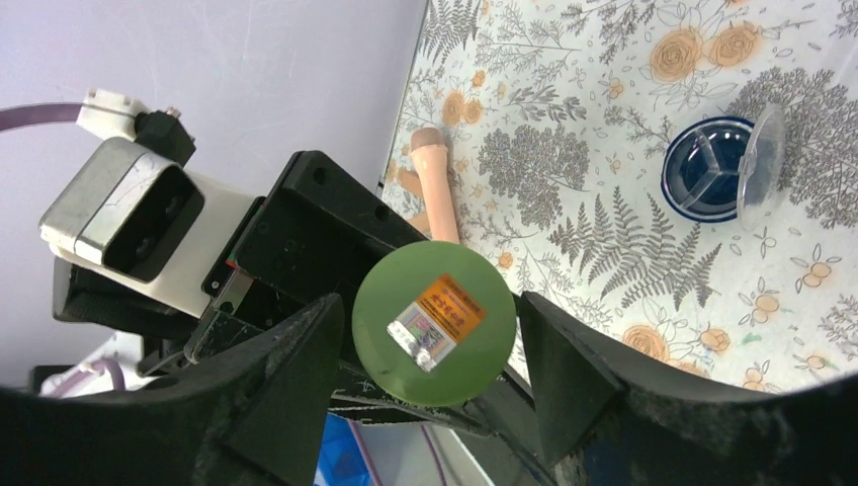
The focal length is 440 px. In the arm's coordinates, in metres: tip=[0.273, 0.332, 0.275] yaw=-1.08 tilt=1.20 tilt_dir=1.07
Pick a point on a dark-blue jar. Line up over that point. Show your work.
Dark-blue jar: at (706, 170)
Going straight down, the gripper lands at: (430, 301)
Gap right in the picture ≈ -0.018 m (measured in the arm's xy plane; from this camera angle, the point appears right of the landing spot)
Gap up in the picture ≈ 0.078 m
Picture right, in the arm's axes = (cos(yaw), sin(yaw)) = (cos(-1.08), sin(-1.08)) = (0.471, -0.882)
Picture up, in the arm's axes = (-sin(yaw), cos(yaw)) = (0.882, 0.471)
Move = gap right × picture right + gap up × picture up = -0.018 × (0.471, -0.882) + 0.078 × (0.882, 0.471) = (0.060, 0.053) m
New position = tip + move = (0.273, 0.332) + (0.060, 0.053) = (0.333, 0.385) m
Distance to move = √(0.060² + 0.053²) = 0.080 m
Lined up to begin with (within 0.02 m)? 0.080 ≥ 0.02, so no
